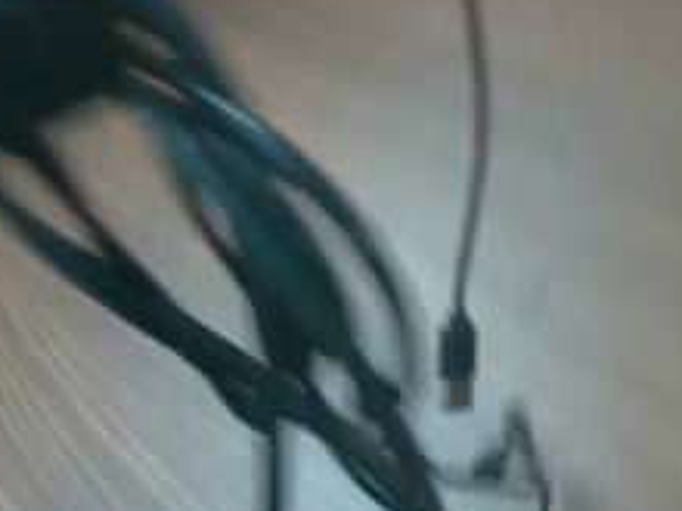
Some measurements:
Behind the spot at (652, 401), at a greater camera distance, sits the spot at (528, 246), by 81 mm.
The spot at (528, 246) and the spot at (562, 187) sit about 45 mm from each other.
The camera is separated from the spot at (79, 410) by 588 mm.
